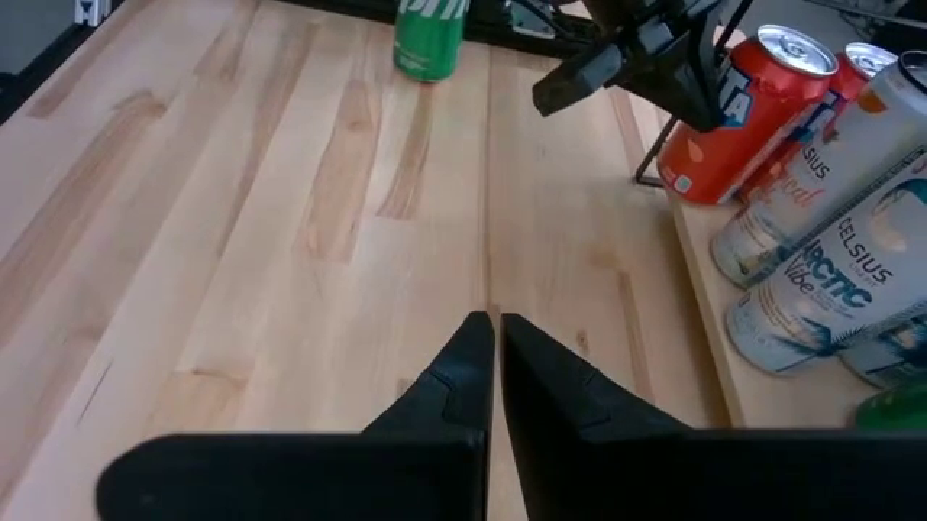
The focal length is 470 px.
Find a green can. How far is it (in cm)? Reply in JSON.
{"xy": [423, 36], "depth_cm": 43.6}
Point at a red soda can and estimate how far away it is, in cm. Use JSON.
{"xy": [779, 67], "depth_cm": 28.9}
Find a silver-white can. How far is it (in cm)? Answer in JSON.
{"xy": [863, 149], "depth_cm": 24.3}
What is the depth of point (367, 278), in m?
0.334
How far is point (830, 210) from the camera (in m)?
0.267
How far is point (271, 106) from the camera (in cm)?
41.8
